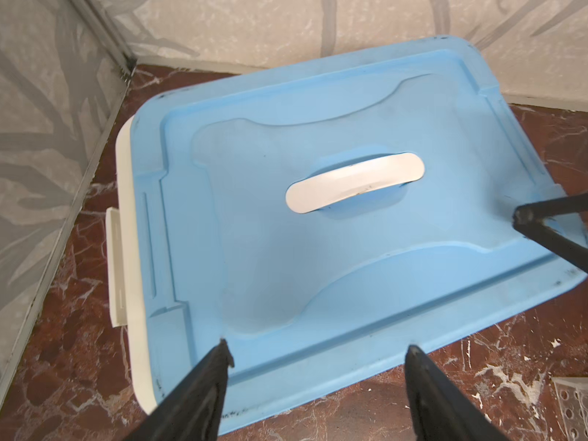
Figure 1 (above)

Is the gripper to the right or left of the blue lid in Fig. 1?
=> left
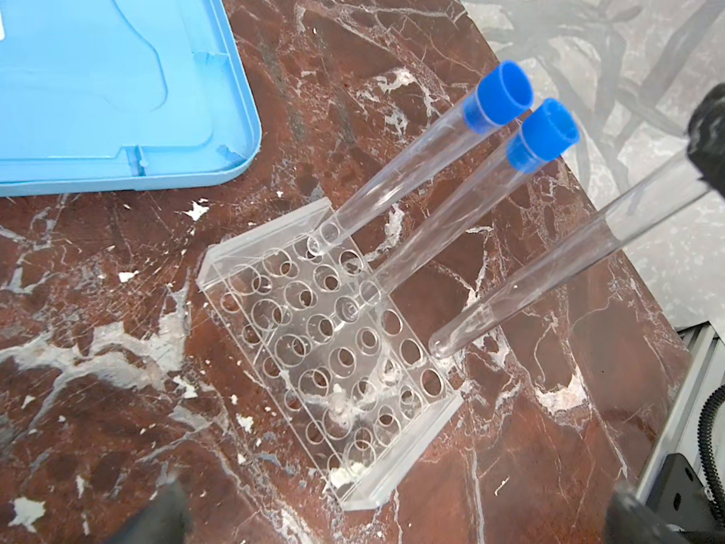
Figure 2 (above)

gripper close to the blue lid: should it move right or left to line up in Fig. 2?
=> left
